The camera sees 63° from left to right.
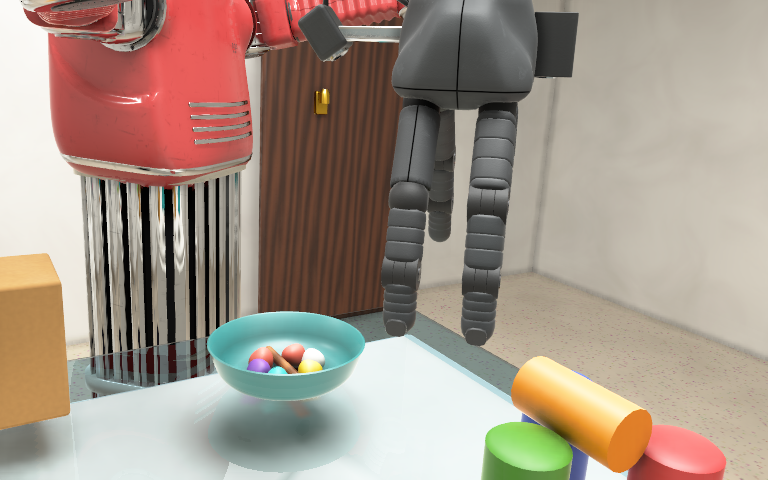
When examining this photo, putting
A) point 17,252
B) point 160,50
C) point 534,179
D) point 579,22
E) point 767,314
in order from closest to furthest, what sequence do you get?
1. point 160,50
2. point 17,252
3. point 767,314
4. point 579,22
5. point 534,179

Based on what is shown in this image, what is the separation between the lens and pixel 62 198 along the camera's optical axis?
2455 millimetres

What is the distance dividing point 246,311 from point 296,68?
1166 millimetres

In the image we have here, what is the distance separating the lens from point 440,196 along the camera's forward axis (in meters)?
0.411

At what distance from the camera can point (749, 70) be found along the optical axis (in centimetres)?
283.1

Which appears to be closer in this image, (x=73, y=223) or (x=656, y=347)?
(x=73, y=223)

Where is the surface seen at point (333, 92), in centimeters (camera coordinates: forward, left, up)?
(274.0, 22.1, 64.5)

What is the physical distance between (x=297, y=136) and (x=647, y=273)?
1999 mm

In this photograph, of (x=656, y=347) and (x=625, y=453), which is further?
(x=656, y=347)

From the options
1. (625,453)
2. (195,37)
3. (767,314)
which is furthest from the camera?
(767,314)

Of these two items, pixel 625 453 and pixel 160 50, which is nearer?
pixel 625 453

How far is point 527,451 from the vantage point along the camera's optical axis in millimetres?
396

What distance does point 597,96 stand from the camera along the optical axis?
3.524m

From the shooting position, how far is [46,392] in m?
0.557

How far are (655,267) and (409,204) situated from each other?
3.348 metres

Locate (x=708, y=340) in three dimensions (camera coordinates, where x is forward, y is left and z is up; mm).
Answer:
(3080, -1594, -494)

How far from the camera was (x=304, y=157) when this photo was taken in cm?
273.8

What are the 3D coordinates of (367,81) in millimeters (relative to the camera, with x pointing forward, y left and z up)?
(2819, 74, 713)

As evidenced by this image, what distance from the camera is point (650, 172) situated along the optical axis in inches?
129.46

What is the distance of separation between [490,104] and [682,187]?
10.521 feet

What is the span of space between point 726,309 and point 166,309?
9.323 ft

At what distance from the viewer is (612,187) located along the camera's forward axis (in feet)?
11.456

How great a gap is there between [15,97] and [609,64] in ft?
9.391
